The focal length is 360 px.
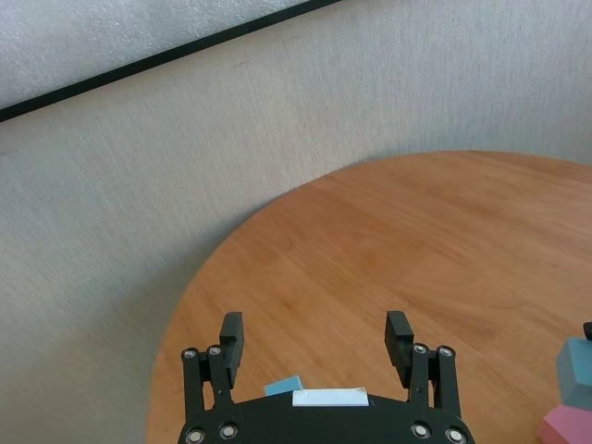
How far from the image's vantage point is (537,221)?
40.5 centimetres

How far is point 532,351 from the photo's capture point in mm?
302

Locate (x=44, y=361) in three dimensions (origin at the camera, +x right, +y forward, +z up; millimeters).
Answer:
(-404, 588, -222)

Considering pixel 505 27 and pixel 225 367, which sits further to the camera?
pixel 505 27

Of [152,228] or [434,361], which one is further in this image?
[152,228]

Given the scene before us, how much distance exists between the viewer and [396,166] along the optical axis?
0.56 m

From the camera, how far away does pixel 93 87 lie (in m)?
0.39

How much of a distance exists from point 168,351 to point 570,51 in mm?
808

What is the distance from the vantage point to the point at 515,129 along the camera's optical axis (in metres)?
0.69

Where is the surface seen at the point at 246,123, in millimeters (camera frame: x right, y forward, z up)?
(-62, 500, 141)

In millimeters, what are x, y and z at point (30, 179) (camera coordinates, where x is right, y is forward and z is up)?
(-320, 440, 56)

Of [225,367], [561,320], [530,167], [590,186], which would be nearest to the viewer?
[225,367]

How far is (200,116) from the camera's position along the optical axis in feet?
1.55

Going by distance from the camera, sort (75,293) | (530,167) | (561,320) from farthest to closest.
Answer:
(75,293), (530,167), (561,320)

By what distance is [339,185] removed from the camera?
0.56 metres

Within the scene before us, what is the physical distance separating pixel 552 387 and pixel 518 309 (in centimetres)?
7.3

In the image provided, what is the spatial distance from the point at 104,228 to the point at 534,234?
1.768 ft

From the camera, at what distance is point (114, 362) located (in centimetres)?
64.2

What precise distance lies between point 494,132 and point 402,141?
0.677 ft

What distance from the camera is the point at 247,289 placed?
1.445ft

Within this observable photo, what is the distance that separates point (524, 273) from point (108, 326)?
597mm

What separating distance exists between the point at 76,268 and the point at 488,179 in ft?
1.94

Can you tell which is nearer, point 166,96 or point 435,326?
point 435,326
